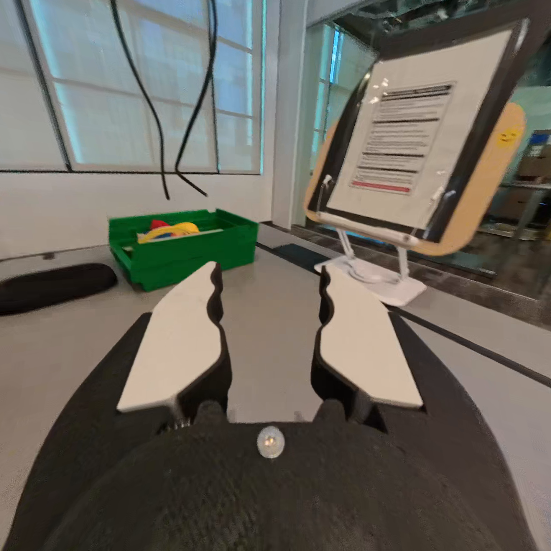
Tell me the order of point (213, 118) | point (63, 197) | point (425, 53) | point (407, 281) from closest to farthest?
point (425, 53), point (407, 281), point (63, 197), point (213, 118)

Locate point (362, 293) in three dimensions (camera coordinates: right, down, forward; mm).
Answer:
(37, 8, 101)

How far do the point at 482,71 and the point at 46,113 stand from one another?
2982 millimetres

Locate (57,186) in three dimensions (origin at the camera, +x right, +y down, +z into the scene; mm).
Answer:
(-1978, -808, 2151)

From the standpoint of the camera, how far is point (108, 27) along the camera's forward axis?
2.078 metres

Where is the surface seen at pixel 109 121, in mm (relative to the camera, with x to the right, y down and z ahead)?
(-1600, -1477, 2288)

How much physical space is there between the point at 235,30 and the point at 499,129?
361.7 cm

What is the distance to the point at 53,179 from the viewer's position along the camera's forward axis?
2121 mm

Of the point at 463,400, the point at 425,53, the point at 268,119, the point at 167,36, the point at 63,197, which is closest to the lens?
the point at 463,400

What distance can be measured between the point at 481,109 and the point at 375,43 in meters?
5.259

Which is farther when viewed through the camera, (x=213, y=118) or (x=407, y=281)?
(x=213, y=118)

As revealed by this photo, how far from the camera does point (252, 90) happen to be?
10.162 ft

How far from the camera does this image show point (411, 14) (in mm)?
3072

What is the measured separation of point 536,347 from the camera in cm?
38.6

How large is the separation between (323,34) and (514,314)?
12.128ft

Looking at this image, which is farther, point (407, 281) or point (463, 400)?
point (407, 281)

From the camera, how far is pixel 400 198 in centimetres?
42.8

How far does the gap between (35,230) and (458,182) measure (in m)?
3.047

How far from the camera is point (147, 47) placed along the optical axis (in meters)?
2.288

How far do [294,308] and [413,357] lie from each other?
373 millimetres

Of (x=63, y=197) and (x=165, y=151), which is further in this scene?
(x=165, y=151)

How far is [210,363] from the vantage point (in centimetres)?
7.1

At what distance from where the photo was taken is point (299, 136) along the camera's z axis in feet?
11.253
